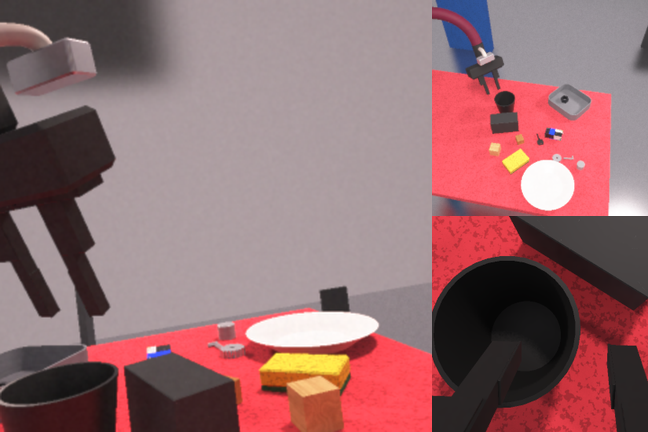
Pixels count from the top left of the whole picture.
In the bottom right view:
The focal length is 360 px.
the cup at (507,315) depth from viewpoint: 0.303 meters
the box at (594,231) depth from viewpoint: 0.233 meters
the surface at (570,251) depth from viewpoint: 0.237 meters
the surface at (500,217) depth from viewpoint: 0.315 meters
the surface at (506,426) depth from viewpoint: 0.300 meters
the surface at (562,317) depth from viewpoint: 0.265 meters
